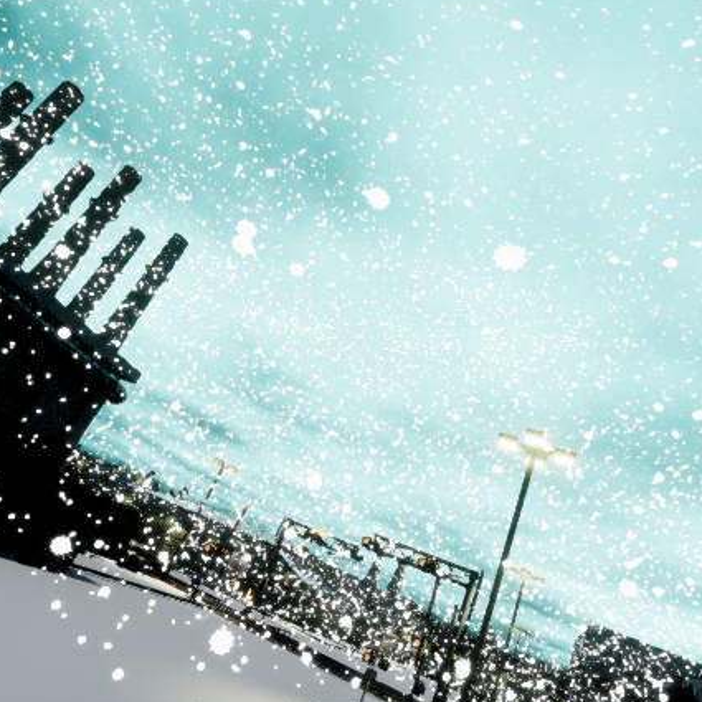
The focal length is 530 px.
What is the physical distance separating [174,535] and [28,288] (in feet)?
81.4

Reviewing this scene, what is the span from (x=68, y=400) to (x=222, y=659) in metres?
17.3

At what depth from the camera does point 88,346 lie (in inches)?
1148

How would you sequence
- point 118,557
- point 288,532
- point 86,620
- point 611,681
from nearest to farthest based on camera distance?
1. point 288,532
2. point 86,620
3. point 118,557
4. point 611,681

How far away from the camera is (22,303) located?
26559 millimetres

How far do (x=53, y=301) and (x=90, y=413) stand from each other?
7.21 metres

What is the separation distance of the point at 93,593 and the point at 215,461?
23436 millimetres

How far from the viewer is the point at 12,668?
932 centimetres

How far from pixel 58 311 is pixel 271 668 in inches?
794

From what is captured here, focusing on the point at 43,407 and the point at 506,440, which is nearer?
the point at 506,440

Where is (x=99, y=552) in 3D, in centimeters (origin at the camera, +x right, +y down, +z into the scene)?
(-1165, 949, 2431)

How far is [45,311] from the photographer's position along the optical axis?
2681cm

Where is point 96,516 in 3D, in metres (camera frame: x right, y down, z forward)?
(-11.51, 7.60, 23.79)

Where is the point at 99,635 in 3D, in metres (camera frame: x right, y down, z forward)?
(-7.17, 8.20, 14.83)

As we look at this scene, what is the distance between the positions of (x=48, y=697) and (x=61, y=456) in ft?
77.1

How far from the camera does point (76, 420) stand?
98.2 ft

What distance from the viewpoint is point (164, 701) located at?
11.4 m

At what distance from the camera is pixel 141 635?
689 inches

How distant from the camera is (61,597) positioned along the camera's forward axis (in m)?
17.8

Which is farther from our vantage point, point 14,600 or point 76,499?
point 76,499

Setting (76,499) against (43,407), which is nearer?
(76,499)

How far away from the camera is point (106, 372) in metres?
29.9

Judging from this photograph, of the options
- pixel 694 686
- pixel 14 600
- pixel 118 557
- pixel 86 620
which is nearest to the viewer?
pixel 694 686
